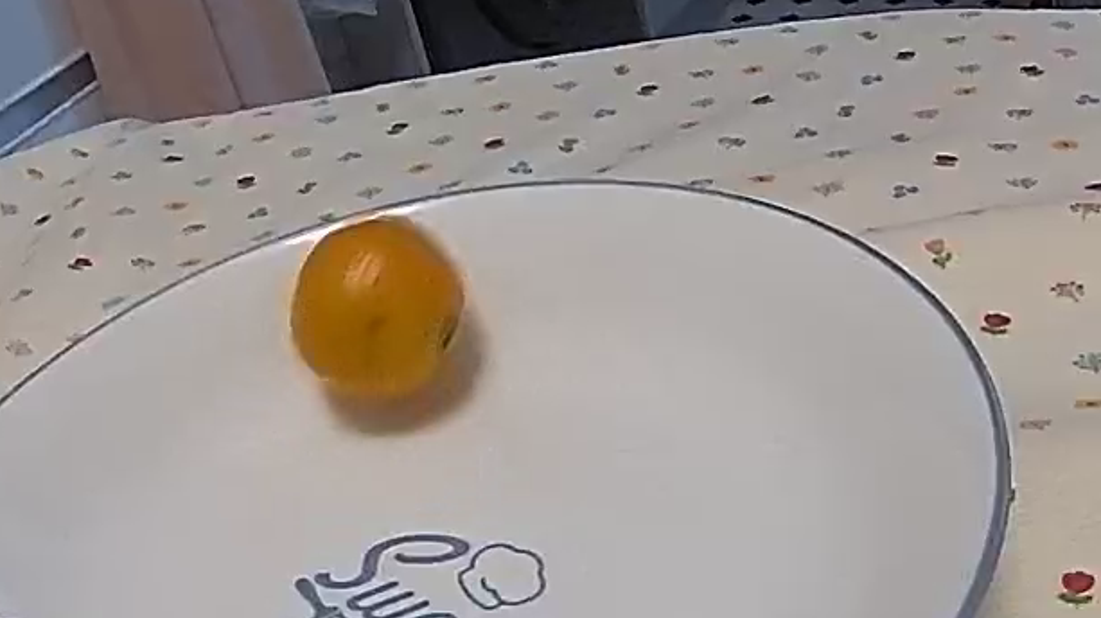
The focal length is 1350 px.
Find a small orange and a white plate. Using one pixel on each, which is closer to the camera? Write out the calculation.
Small orange: pixel (374, 309), depth ≈ 27.8 cm
White plate: pixel (712, 487), depth ≈ 24.7 cm
Depths: 24.7 < 27.8
Closer to the camera: white plate
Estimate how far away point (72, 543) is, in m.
0.28
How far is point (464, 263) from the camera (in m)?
0.30
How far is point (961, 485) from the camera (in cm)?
19.3
